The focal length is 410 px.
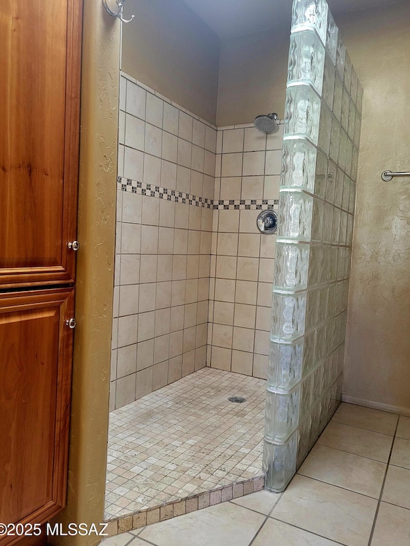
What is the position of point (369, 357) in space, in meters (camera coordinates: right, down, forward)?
(1.09, 0.56, 2.74)

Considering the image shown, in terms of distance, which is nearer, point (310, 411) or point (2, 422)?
point (2, 422)

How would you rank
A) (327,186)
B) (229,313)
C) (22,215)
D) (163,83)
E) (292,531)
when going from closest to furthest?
(22,215)
(292,531)
(327,186)
(163,83)
(229,313)

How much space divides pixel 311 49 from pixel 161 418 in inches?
75.1

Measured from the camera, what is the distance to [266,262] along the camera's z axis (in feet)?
9.82

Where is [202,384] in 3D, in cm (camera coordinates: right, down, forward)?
(-2, 77, 284)

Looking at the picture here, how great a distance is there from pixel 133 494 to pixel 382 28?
116 inches

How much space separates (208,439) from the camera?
2051mm

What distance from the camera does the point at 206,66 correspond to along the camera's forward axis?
9.87ft

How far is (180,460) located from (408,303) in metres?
1.72

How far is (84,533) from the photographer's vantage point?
4.41 feet

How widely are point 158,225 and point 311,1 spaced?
141 cm

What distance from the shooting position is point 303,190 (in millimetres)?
1678

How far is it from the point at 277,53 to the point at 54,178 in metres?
2.38

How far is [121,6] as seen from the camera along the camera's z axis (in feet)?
4.15

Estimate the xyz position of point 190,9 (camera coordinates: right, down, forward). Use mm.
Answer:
(-94, -1745, 2745)

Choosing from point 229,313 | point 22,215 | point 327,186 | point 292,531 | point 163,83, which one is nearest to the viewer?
point 22,215

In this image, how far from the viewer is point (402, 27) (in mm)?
2568

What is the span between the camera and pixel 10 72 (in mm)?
1017

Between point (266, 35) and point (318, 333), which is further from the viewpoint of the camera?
point (266, 35)

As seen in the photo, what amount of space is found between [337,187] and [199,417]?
4.81 feet

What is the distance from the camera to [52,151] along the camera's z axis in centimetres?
115

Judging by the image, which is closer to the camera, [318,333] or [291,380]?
[291,380]
